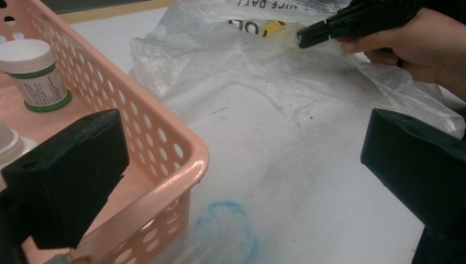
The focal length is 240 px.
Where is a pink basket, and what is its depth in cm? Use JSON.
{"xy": [165, 136], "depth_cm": 13.5}
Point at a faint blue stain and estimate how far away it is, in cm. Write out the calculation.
Position in the image: (229, 231)
Endpoints: (192, 232), (253, 232)
Apparent size = 253 - 192 = 61 px
Physical size: about 4.4 cm
Depth = focal length * physical size / apparent size = 240 * 4.4 / 61 = 17.3 cm
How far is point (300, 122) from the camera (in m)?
0.265
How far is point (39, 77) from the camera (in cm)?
20.6
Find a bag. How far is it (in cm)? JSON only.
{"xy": [247, 70], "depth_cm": 32.2}
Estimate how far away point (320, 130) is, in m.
0.260
